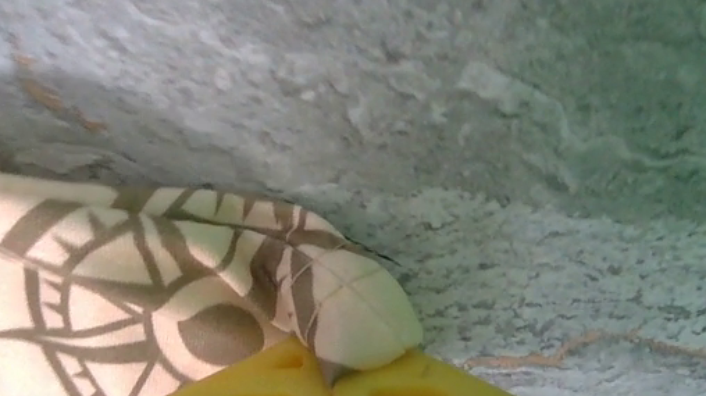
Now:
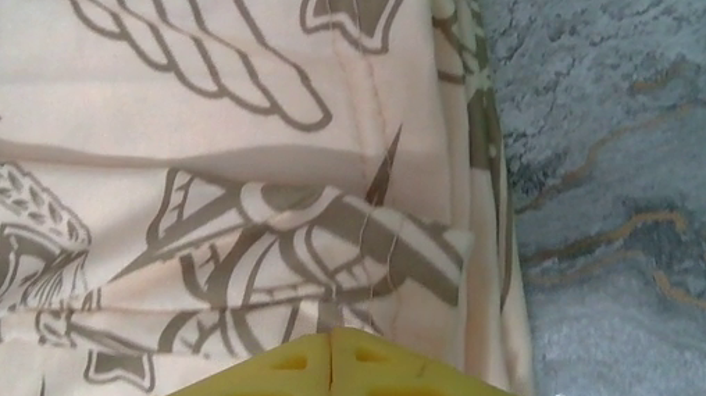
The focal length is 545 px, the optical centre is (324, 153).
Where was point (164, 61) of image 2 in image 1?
out of view
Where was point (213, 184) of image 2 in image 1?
out of view
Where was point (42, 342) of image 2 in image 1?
out of view
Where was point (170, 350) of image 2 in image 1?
out of view
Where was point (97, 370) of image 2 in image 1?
out of view
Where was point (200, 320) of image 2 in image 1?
out of view
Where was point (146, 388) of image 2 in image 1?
out of view
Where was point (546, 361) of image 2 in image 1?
out of view
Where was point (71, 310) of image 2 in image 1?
out of view
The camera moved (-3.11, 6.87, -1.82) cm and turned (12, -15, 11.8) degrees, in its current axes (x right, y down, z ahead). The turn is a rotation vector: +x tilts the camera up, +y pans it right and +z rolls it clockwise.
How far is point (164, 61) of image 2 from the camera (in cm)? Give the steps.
Match in image 1: out of view, so can't triangulate
Depth by eye: about 12.0 cm
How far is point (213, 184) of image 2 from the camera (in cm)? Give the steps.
Match in image 1: out of view, so can't triangulate
Depth by eye: about 11.8 cm
